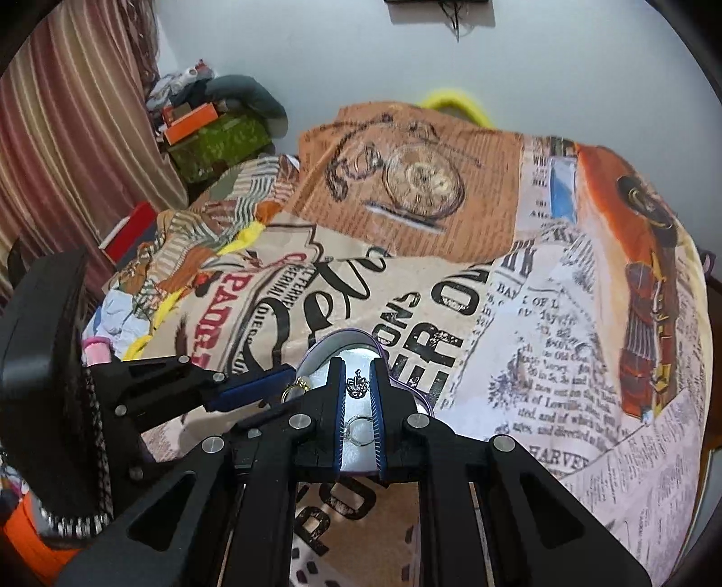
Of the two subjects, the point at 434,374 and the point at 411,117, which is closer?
the point at 434,374

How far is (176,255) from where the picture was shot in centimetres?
65.8

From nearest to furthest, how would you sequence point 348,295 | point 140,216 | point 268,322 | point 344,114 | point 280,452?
point 280,452 < point 268,322 < point 348,295 < point 344,114 < point 140,216

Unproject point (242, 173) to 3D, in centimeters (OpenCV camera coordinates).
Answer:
(-39.7, -45.4, 88.2)

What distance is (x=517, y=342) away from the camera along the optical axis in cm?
18.8

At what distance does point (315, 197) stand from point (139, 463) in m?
0.401

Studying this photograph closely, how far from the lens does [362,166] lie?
0.390 metres

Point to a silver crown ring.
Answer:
[357,387]

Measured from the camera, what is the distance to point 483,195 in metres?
0.383

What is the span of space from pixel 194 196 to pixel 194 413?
1663 mm

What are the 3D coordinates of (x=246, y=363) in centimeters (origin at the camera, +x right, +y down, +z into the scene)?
(-9.1, 5.6, 22.6)

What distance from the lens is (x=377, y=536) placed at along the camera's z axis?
120 mm

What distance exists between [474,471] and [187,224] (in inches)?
36.21

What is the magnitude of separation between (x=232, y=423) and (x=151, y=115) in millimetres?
1782

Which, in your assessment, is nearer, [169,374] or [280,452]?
[280,452]

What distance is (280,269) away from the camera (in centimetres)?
29.2

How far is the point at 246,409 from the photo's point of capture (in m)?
0.210

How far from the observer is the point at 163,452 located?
0.179 m
